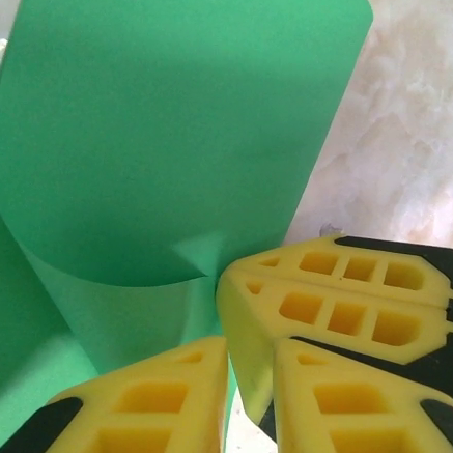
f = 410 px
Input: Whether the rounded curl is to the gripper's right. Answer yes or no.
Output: no
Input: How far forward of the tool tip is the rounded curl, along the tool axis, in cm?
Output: approximately 2.7 cm
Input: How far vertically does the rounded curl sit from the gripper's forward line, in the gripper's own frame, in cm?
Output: up 4.5 cm
